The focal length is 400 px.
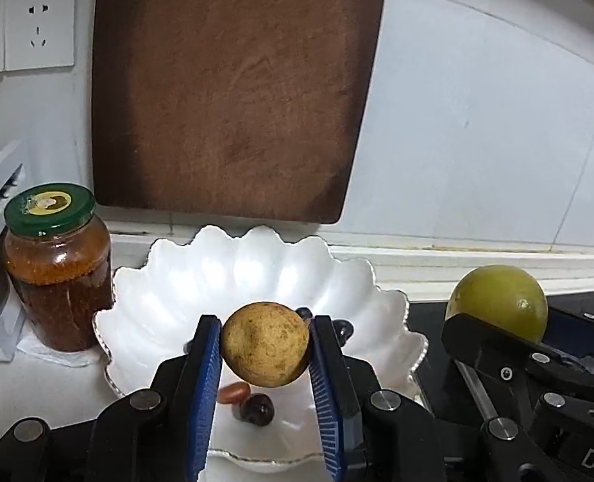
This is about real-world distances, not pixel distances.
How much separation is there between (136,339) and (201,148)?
192mm

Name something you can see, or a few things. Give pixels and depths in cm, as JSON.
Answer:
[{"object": "small brown round fruit", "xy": [266, 343], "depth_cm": 10.7}, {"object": "dark small fruit", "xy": [258, 409], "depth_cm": 29.5}, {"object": "green fruit", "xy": [500, 300], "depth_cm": 14.7}, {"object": "dark cutting board", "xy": [237, 47], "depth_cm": 32.5}, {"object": "white scalloped bowl", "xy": [167, 291], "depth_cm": 38.3}, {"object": "green lid", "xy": [50, 211], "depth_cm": 27.5}]

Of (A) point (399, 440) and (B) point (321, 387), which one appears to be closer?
(A) point (399, 440)

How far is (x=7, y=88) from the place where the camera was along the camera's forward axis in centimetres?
32.0

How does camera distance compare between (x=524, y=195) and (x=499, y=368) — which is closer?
(x=499, y=368)

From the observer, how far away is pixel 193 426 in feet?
0.232

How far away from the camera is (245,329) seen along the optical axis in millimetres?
109

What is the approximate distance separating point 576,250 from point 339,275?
19.35 inches

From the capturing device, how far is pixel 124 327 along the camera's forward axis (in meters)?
0.319

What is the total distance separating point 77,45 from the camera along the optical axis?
0.315 metres

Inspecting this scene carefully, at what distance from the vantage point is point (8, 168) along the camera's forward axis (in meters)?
0.302

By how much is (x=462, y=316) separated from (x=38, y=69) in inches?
16.95

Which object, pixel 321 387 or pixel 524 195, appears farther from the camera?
pixel 524 195

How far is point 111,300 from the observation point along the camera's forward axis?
0.333 m

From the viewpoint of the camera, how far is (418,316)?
0.463 m

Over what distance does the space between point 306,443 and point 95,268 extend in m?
0.227

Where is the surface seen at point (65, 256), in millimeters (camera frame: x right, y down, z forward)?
(-186, 14, 280)

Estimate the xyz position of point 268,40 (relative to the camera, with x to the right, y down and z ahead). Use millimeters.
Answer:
(-23, -182, 325)
